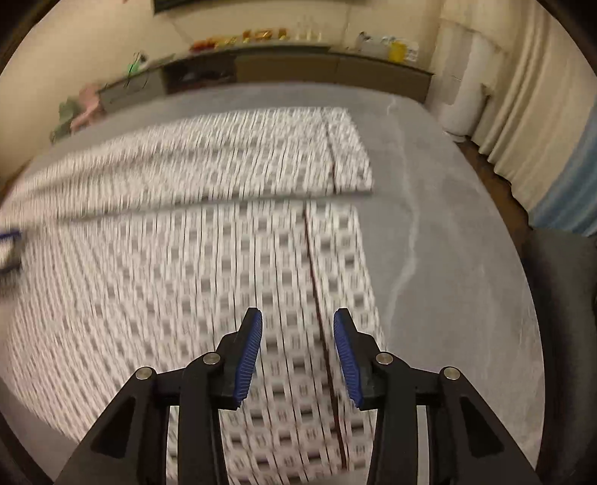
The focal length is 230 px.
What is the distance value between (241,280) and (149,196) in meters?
0.132

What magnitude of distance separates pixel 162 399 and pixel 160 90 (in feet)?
6.389

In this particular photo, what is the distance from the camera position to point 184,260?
157mm

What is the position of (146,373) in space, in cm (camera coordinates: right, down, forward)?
(-5.6, 4.7, 6.2)

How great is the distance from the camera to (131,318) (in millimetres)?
131

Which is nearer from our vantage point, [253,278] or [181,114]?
[253,278]

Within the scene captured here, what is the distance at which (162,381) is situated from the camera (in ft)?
0.211

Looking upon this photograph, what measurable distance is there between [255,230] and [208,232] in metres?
0.037

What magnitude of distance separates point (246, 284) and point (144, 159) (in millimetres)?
212

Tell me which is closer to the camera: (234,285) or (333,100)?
(234,285)

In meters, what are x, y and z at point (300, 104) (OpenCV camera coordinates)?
(0.003, -0.196, 0.290)

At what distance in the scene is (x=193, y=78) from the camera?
1.286m

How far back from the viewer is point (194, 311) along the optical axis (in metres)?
0.138

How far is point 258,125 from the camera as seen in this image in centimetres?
25.3

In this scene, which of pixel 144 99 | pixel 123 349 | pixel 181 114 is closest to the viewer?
pixel 123 349

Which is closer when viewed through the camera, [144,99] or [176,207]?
[176,207]

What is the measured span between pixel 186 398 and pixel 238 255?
0.114 meters

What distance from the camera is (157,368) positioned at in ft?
0.378

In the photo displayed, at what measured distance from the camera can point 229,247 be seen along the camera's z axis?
0.164m

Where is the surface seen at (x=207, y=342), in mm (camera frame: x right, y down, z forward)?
(-57, 61, 128)

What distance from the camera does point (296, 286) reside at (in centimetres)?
15.1

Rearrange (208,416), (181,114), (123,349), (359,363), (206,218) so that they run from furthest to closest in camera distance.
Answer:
(181,114) > (206,218) > (123,349) > (359,363) > (208,416)

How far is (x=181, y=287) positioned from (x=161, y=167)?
5.82 inches
